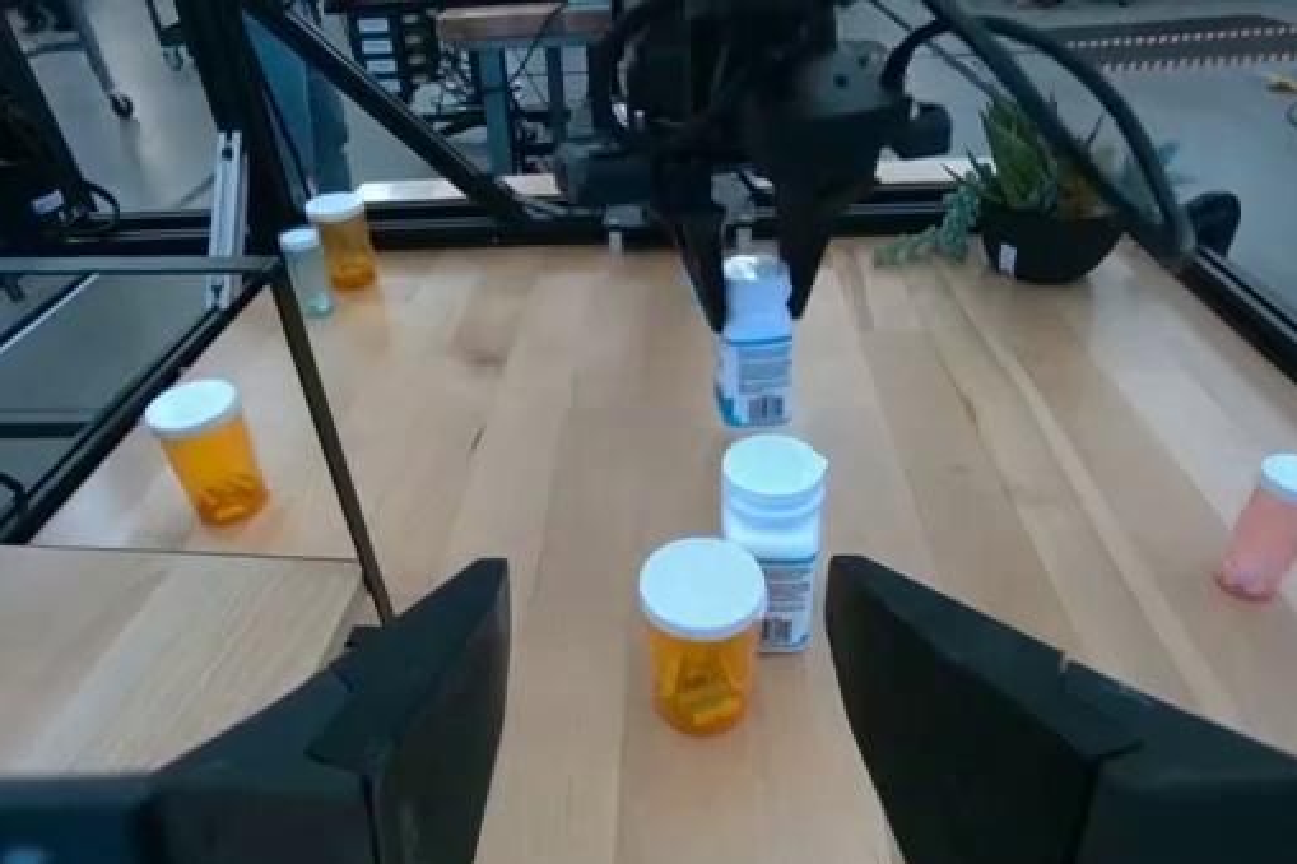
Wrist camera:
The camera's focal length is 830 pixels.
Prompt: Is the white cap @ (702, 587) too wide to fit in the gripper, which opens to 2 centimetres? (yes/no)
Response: yes

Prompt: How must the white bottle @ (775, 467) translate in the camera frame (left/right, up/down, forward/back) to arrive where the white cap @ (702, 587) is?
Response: 3.1 centimetres to the left, 4.2 centimetres down and 2.5 centimetres back

